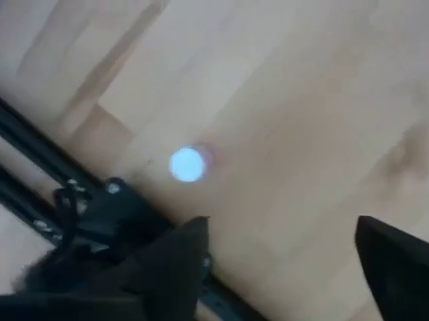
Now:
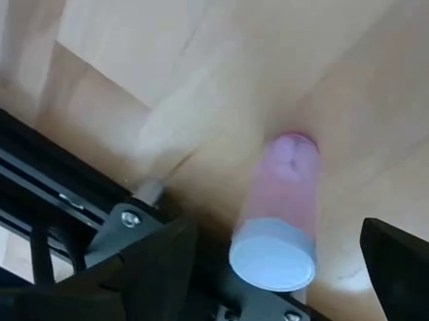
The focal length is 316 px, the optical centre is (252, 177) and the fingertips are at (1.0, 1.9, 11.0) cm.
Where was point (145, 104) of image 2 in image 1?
[133, 133]
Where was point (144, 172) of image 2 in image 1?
[122, 174]
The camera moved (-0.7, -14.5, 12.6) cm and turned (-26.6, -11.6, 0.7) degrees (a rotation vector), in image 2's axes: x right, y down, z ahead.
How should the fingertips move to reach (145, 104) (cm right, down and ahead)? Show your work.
Same point in image 1: (133, 133)
Lens distortion: small
Without the rotation = (133, 133) rotated by (26.6, 11.6, -0.7) degrees = (186, -31)
Parallax in y = -31 - 104 = -135 px
Pixels from centre = -31 - 177 = -208 px
Depth = (focal length × move down - pixels from centre × move ahead) / parallax = (316 × (-14.5) - (-208) × 12.6) / (-135) = (-4582 - (-2620.8)) / (-135) = -1961.2 / (-135) = 14.5 cm
Right of the camera = (x - centre x) × depth / focal length = (145 - 252) × 14.5 / 316 = -4.9 cm
Down from the camera = (y - centre y) × depth / focal length = (104 - 177) × 14.5 / 316 = -3.3 cm
Offset = (right, down, depth) - fingertips = (-4.9, -3.3, 14.5) - (1.0, 1.9, 11.0) = (-5.9, -5.2, 3.5) cm
Between the fingers? no
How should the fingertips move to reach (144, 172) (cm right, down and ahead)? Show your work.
Same point in image 1: (122, 174)
Lens distortion: small
Without the rotation = (122, 174) rotated by (26.6, 11.6, -0.7) degrees = (181, 21)
Parallax in y = 21 - 172 = -151 px
Pixels from centre = 21 - 177 = -156 px
Depth = (focal length × move down - pixels from centre × move ahead) / parallax = (316 × (-14.5) - (-156) × 12.6) / (-151) = (-4582 - (-1965.6)) / (-151) = -2616.4 / (-151) = 17.3 cm
Right of the camera = (x - centre x) × depth / focal length = (144 - 252) × 17.3 / 316 = -5.9 cm
Down from the camera = (y - centre y) × depth / focal length = (172 - 177) × 17.3 / 316 = -0.3 cm
Offset = (right, down, depth) - fingertips = (-5.9, -0.3, 17.3) - (1.0, 1.9, 11.0) = (-6.9, -2.2, 6.3) cm
Between the fingers? no
